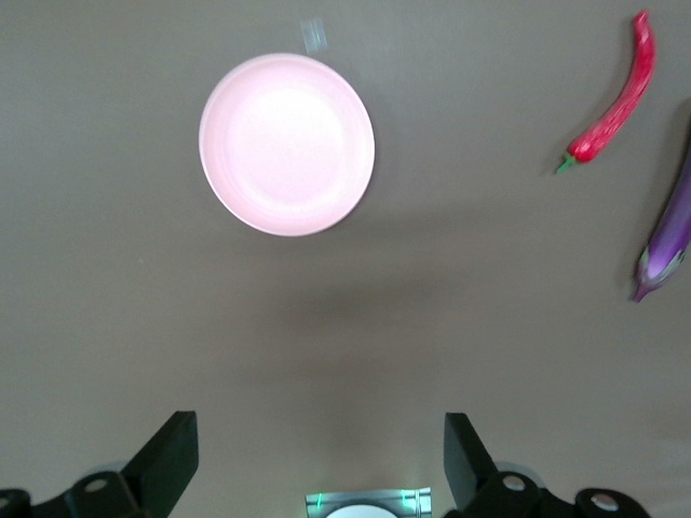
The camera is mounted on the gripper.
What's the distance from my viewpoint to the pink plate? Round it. Looks like 0.48 metres.
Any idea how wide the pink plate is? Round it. I'd say 0.19 metres.
